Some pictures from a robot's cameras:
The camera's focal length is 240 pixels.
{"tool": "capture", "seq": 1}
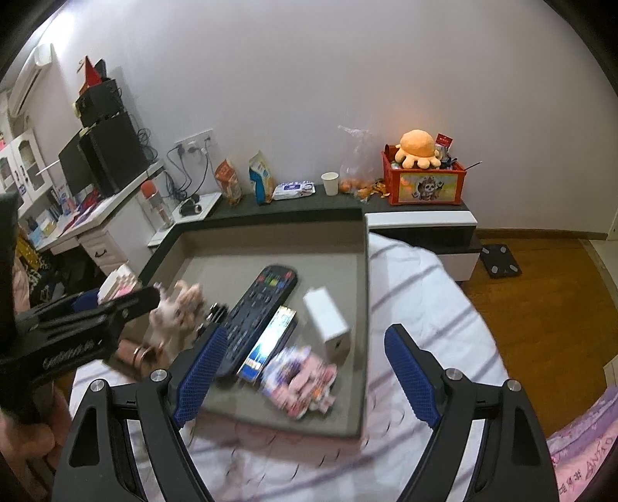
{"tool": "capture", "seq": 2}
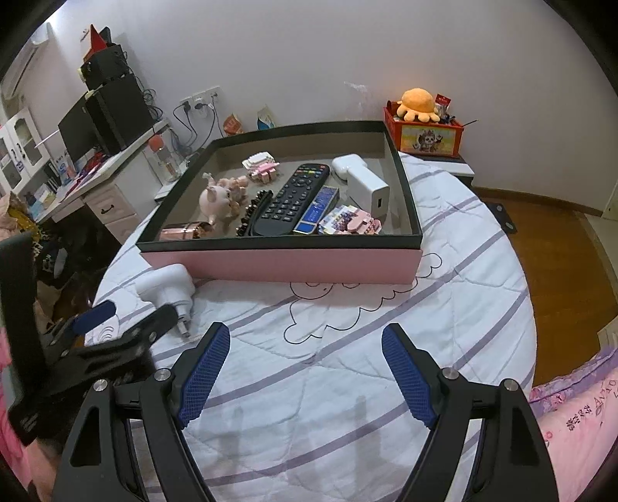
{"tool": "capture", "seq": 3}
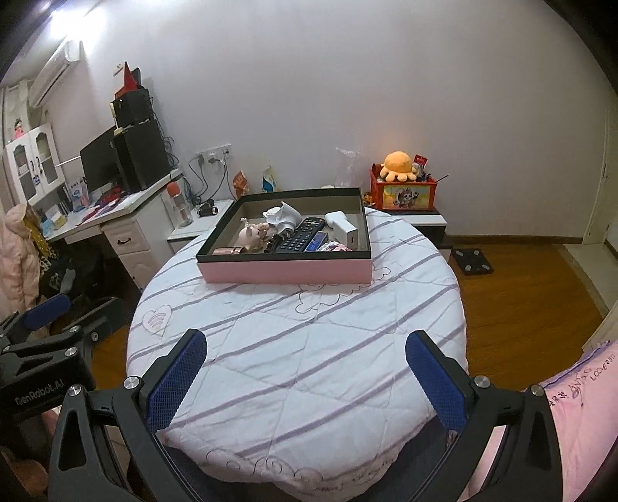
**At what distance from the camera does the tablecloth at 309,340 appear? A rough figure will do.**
0.29 m

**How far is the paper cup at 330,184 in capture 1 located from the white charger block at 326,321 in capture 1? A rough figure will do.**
0.90 m

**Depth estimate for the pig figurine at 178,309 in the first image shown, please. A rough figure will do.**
0.23 m

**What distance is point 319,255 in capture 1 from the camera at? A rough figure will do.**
0.30 m

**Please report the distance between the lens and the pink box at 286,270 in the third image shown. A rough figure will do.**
0.36 m

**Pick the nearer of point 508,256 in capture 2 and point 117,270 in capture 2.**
point 508,256 in capture 2

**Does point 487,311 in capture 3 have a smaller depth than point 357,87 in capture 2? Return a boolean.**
false

